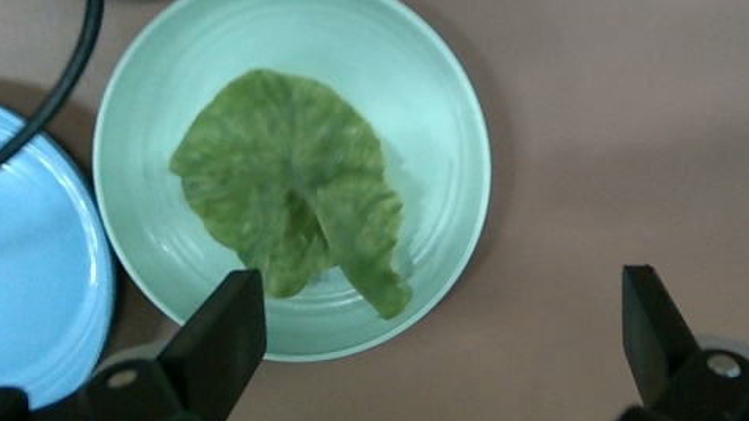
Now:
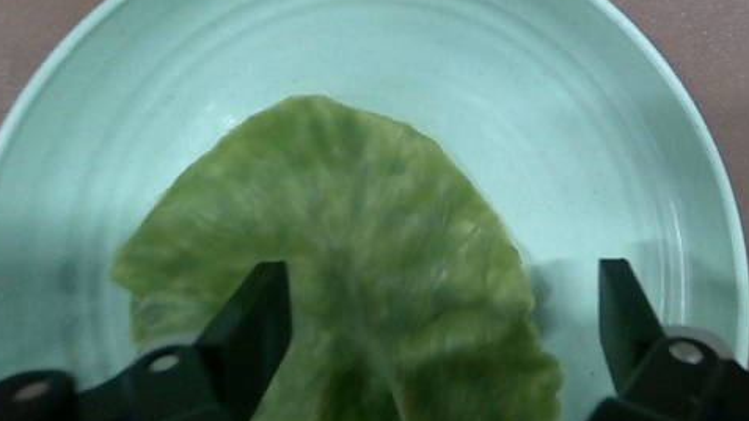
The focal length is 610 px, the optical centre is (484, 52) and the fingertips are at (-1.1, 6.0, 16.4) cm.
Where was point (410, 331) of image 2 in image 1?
[323, 183]
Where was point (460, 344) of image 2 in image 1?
[348, 188]
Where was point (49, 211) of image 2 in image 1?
[132, 140]
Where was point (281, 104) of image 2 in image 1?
[245, 74]
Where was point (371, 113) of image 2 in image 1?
[293, 75]
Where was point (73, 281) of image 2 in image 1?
[150, 174]
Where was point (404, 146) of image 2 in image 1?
[312, 91]
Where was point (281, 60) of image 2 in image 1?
[243, 48]
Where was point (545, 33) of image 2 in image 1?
[385, 25]
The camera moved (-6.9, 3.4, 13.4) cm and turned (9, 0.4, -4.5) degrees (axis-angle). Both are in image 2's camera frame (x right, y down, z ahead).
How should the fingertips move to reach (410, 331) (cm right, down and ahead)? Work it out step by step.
In image 1: (323, 183)
Lens distortion: small
With the camera's turn undone = (323, 183) rotated by (-9, -0.4, 4.5) degrees = (297, 274)
Disparity in x = 297 − 410 = -113 px
Pixels from centre = 297 − 484 = -187 px
Depth = (focal length × move right − pixels from centre × move ahead) ÷ disparity = (610 × (-6.9) − (-187) × 13.4) ÷ (-113) = (-4209 − (-2505.8)) ÷ (-113) = -1703.2 ÷ (-113) = 15.1 cm
Right of the camera = (x − centre x) × depth ÷ focal length = (410 − 484) × 15.1 ÷ 610 = -1.8 cm
Down from the camera = (y − centre y) × depth ÷ focal length = (331 − 52) × 15.1 ÷ 610 = 6.9 cm
Offset = (right, down, depth) − fingertips = (-1.8, 6.9, 15.1) − (-1.1, 6.0, 16.4) = (-0.7, 0.9, -1.3) cm
Between the fingers? yes
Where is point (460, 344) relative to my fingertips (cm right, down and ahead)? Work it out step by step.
In image 1: (348, 188)
Lens distortion: small
With the camera's turn undone = (348, 188) rotated by (-9, -0.4, 4.5) degrees = (322, 281)
Disparity in x = 322 − 460 = -138 px
Pixels from centre = 322 − 484 = -162 px
Depth = (focal length × move right − pixels from centre × move ahead) ÷ disparity = (610 × (-6.9) − (-162) × 13.4) ÷ (-138) = (-4209 − (-2170.8)) ÷ (-138) = -2038.2 ÷ (-138) = 14.8 cm
Right of the camera = (x − centre x) × depth ÷ focal length = (460 − 484) × 14.8 ÷ 610 = -0.6 cm
Down from the camera = (y − centre y) × depth ÷ focal length = (344 − 52) × 14.8 ÷ 610 = 7.1 cm
Offset = (right, down, depth) − fingertips = (-0.6, 7.1, 14.8) − (-1.1, 6.0, 16.4) = (0.5, 1.1, -1.6) cm
Between the fingers? yes
